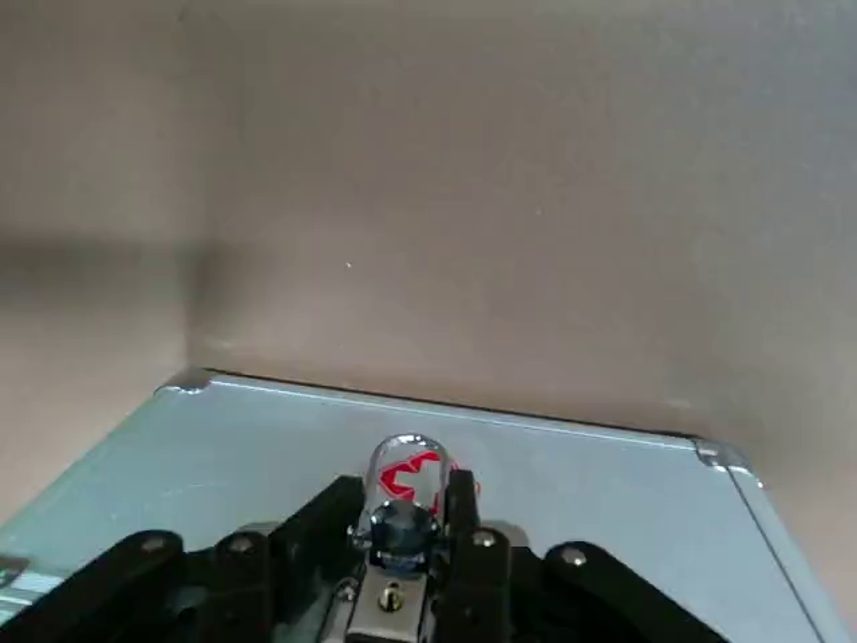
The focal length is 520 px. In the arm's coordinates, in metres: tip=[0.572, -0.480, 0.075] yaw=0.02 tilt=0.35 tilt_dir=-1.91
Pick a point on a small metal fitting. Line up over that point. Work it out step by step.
Small metal fitting: pixel (401, 529)
Spot straight below the gripper: (403, 497)
Error right in the image ≈ 0.004 m
Error up in the image ≈ 0.010 m (as if seen from straight overhead; perspective puts the point's pixel below the landing spot)
Image right, in the arm's axes = (cos(yaw), sin(yaw)) = (cos(0.02), sin(0.02)) = (1.000, 0.020)
Image up, in the arm's axes = (-sin(yaw), cos(yaw)) = (-0.020, 1.000)
Move = error right × image right + error up × image up = 0.004 × (1.000, 0.020) + 0.010 × (-0.020, 1.000) = (0.004, 0.010) m
Goal = tip + move = (0.572, -0.480) + (0.004, 0.010) = (0.576, -0.470) m
Length of the move = √(0.004² + 0.010²) = 0.011 m
Lined up already (within 0.02 m)? 0.011 < 0.02, so yes
